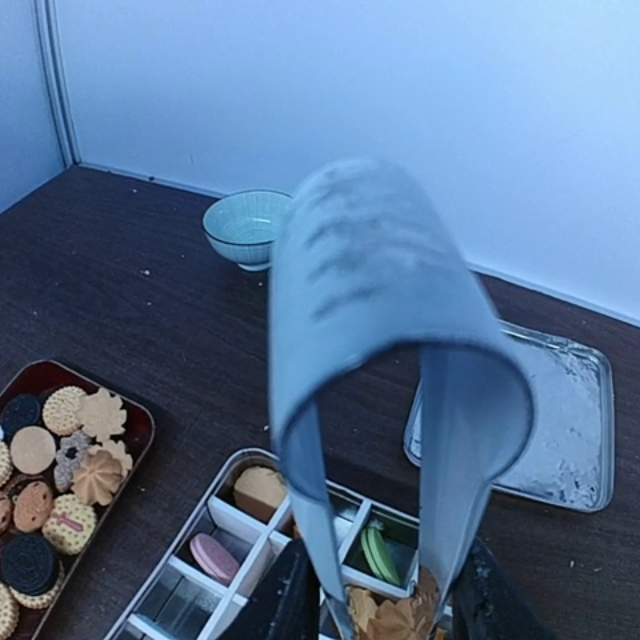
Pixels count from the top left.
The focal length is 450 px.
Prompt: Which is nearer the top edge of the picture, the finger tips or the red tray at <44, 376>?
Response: the red tray at <44, 376>

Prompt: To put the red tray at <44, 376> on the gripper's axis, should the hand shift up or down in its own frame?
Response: down

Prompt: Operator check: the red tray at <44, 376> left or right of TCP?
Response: left

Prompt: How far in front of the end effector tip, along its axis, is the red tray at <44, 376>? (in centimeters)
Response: 22.3 cm

